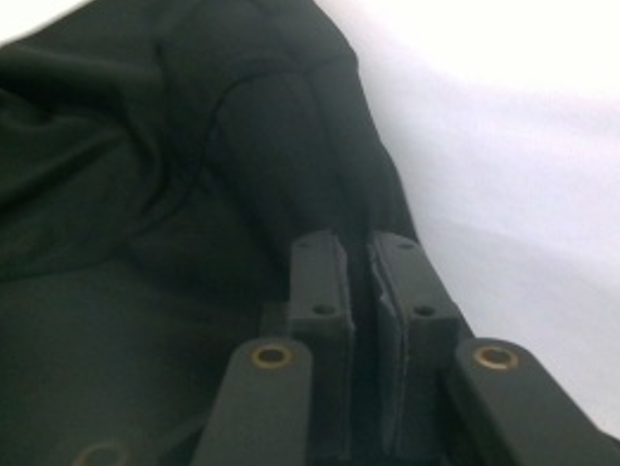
The scene depth at the black fabric seen at (41,231) is 17cm.
The camera is separated from the point at (179,455) by 6cm.
Out of the point at (324,82) and the point at (98,129), the one further from the camera is the point at (98,129).
Checking the point at (307,172) against the point at (573,196), the one with less depth is the point at (307,172).
Measured from the camera, the point at (231,117) is 15cm away.
The 3D distance between the black fabric seen at (41,231) and the point at (307,172) comes to 10cm.
